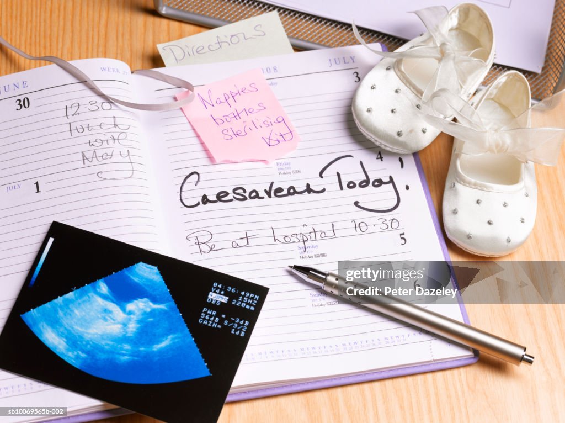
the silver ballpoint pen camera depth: 16.0 inches
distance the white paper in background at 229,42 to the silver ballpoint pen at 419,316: 7.8 inches
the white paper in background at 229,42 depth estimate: 18.4 inches
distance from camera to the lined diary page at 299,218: 16.9 inches
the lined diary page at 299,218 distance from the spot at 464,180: 3.7 inches
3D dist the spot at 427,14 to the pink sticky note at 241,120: 4.9 inches
